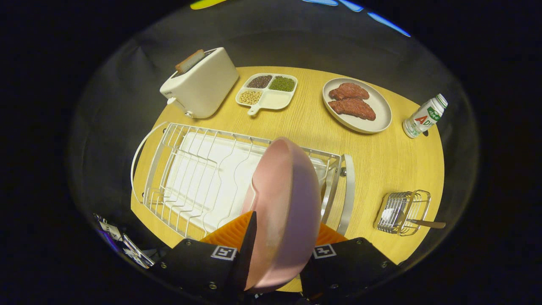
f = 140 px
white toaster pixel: (201,84)
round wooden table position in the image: (381,165)
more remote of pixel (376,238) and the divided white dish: divided white dish
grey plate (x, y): (372,123)
